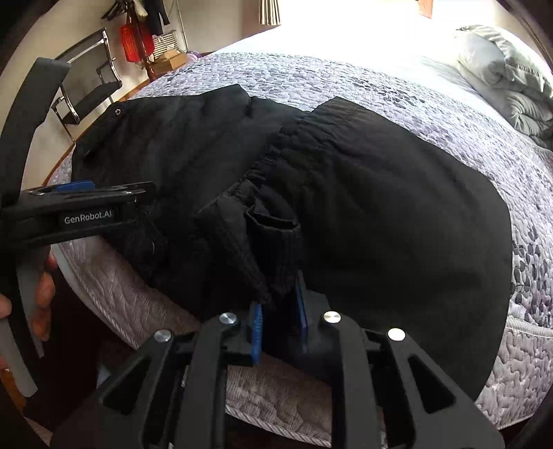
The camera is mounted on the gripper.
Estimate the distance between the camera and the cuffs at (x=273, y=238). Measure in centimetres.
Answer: Approximately 9.9 cm.
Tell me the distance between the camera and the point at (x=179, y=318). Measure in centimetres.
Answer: Approximately 14.7 cm.
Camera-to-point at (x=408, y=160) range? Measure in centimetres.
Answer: Approximately 14.0 cm.
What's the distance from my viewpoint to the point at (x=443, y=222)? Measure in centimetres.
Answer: Approximately 11.9 cm.
